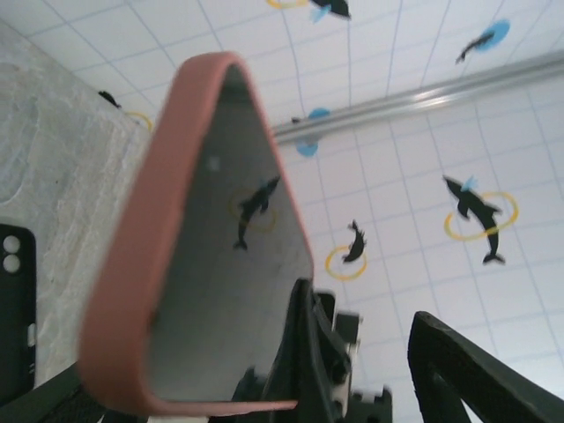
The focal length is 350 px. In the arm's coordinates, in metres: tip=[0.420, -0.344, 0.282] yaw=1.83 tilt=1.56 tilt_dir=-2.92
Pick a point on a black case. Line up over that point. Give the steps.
Black case: at (18, 332)
Spot straight below the gripper: left of the image
Gap right in the image ≈ 0.094 m
Gap up in the image ≈ 0.140 m
Image right, in the arm's axes = (cos(yaw), sin(yaw)) = (cos(1.83), sin(1.83)) = (-0.256, 0.967)
Image up, in the arm's axes = (-sin(yaw), cos(yaw)) = (-0.967, -0.256)
Move = gap right · image right + gap up · image up = 0.094 · (-0.256, 0.967) + 0.140 · (-0.967, -0.256) = (-0.159, 0.055) m
Target = tip + move = (0.420, -0.344) + (-0.159, 0.055) = (0.261, -0.289) m
Distance to move = √((-0.159)² + 0.055²) = 0.168 m
Lined up before moving (within 0.02 m)? 0.168 ≥ 0.02, so no
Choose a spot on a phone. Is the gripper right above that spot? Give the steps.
Phone: at (208, 255)
Spot straight below the gripper: left of the image
Gap right in the image ≈ -0.037 m (as if seen from straight overhead; perspective puts the point's pixel right of the landing spot)
Gap up in the image ≈ -0.011 m
Image right, in the arm's axes = (cos(yaw), sin(yaw)) = (cos(1.83), sin(1.83)) = (-0.256, 0.967)
Image up, in the arm's axes = (-sin(yaw), cos(yaw)) = (-0.967, -0.256)
Move = gap right · image right + gap up · image up = -0.037 · (-0.256, 0.967) + (-0.011) · (-0.967, -0.256) = (0.020, -0.033) m
Target = tip + move = (0.420, -0.344) + (0.020, -0.033) = (0.440, -0.377) m
Distance to move = √(0.020² + (-0.033)²) = 0.039 m
Lined up (within 0.02 m)? 0.039 ≥ 0.02, so no
